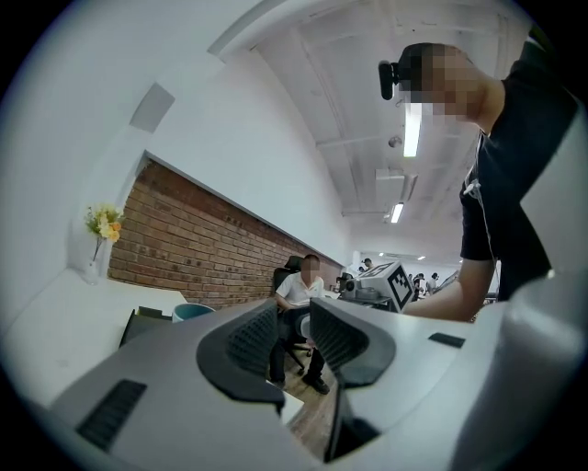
<question>Please compare the spot at pixel column 248, row 148 and the spot at pixel column 322, row 317 and say which is nearer to the camera. Answer in a sentence.</question>
<answer>The spot at pixel column 248, row 148 and the spot at pixel column 322, row 317 differ in depth, and the closer of them is the spot at pixel column 322, row 317.</answer>
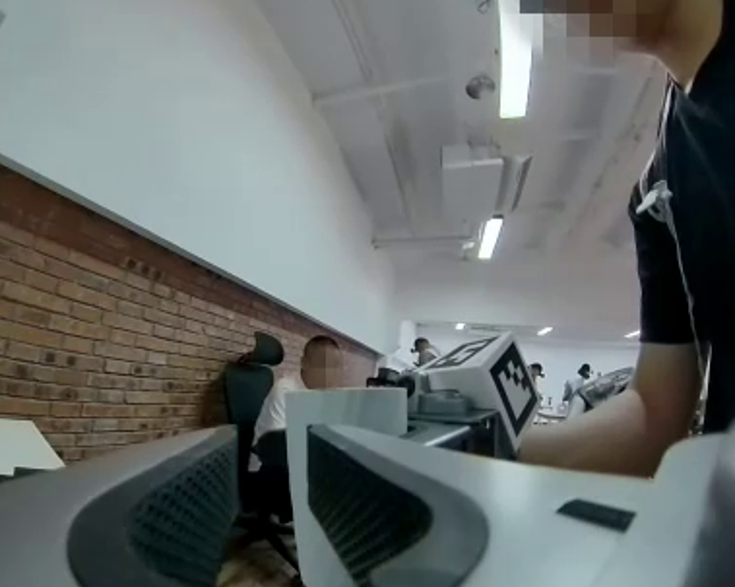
<question>Please compare the spot at pixel column 123, row 388 and the spot at pixel column 468, row 432 and say which is nearer to the camera. Answer in a sentence.</question>
<answer>The spot at pixel column 123, row 388 and the spot at pixel column 468, row 432 differ in depth, and the closer of them is the spot at pixel column 468, row 432.</answer>
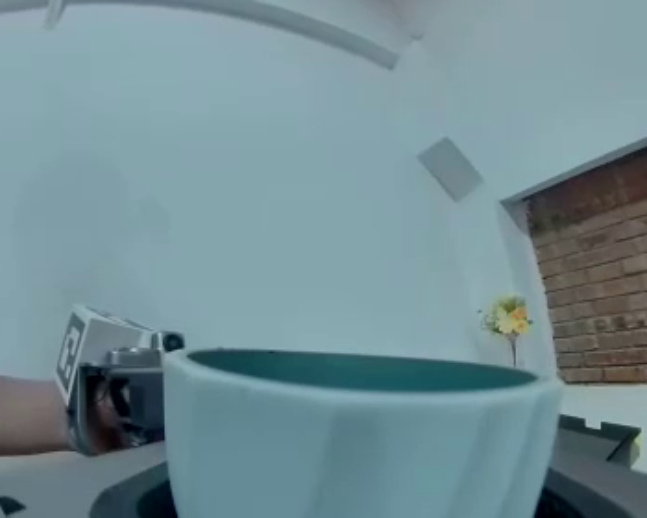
<question>Please compare the spot at pixel column 413, row 263 and the spot at pixel column 400, row 41 and say which is nearer to the camera. Answer in a sentence.</question>
<answer>The spot at pixel column 413, row 263 and the spot at pixel column 400, row 41 differ in depth, and the closer of them is the spot at pixel column 413, row 263.</answer>
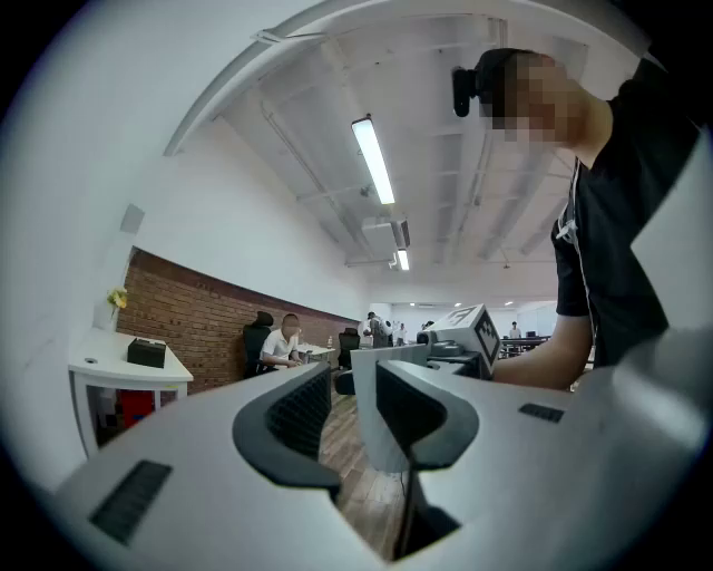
<question>Please compare the spot at pixel column 338, row 423 and the spot at pixel column 465, row 228 and say which is nearer to the camera. Answer in a sentence.</question>
<answer>The spot at pixel column 338, row 423 and the spot at pixel column 465, row 228 differ in depth, and the closer of them is the spot at pixel column 338, row 423.</answer>
